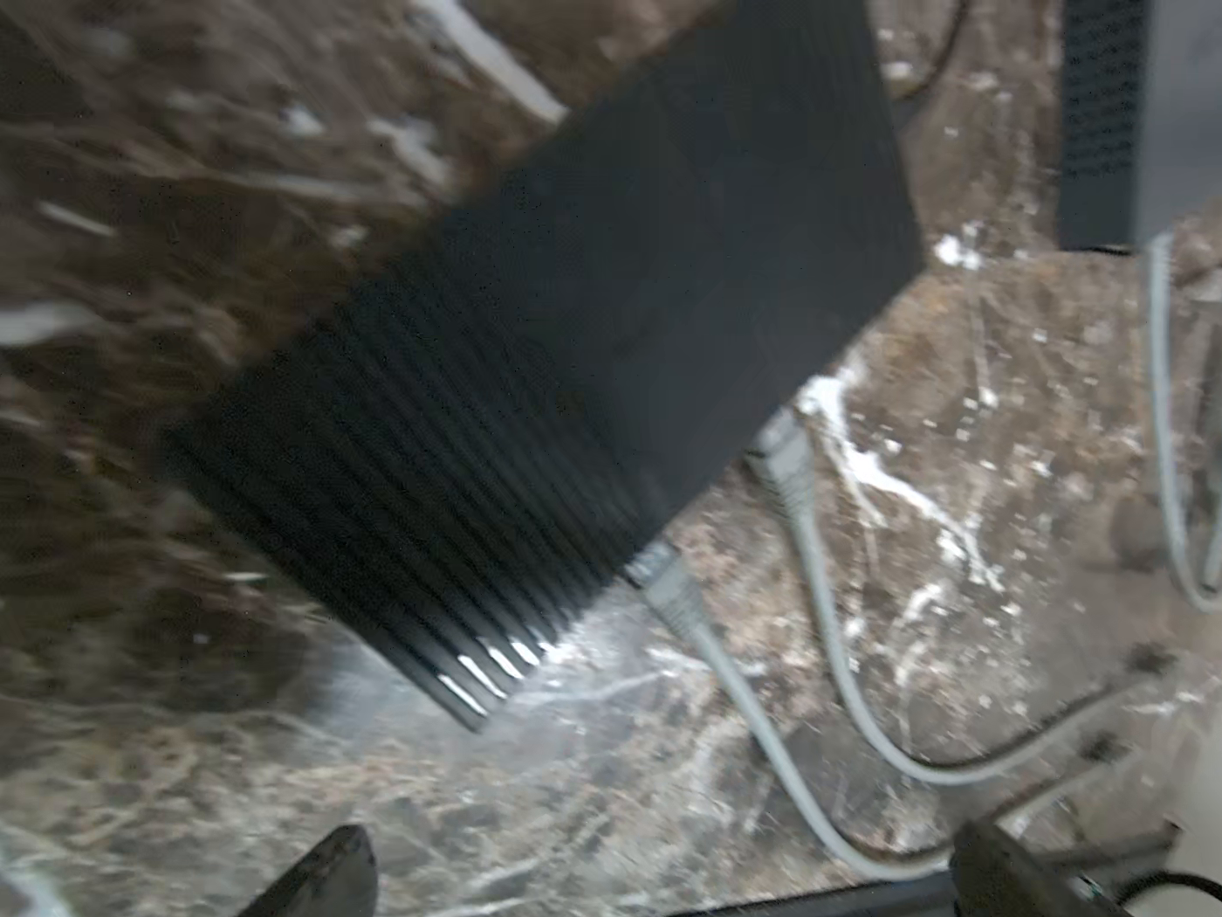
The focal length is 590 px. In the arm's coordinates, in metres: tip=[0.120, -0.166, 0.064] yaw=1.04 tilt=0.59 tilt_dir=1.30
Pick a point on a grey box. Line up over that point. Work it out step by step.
Grey box: at (1194, 81)
Going straight down, the gripper lands at: (521, 680)
Gap right in the image ~ 0.222 m
Gap up in the image ~ 0.143 m
Image right, in the arm's axes = (cos(yaw), sin(yaw)) = (cos(1.04), sin(1.04)) = (0.506, 0.862)
Image up, in the arm's axes = (-sin(yaw), cos(yaw)) = (-0.862, 0.506)
Move = gap right * image right + gap up * image up = 0.222 * (0.506, 0.862) + 0.143 * (-0.862, 0.506) = (-0.011, 0.264) m
Goal = tip + move = (0.120, -0.166) + (-0.011, 0.264) = (0.109, 0.098) m
Length of the move = sqrt((-0.011)**2 + 0.264**2) = 0.264 m
Lined up already (within 0.02 m)? 0.264 >= 0.02, so no
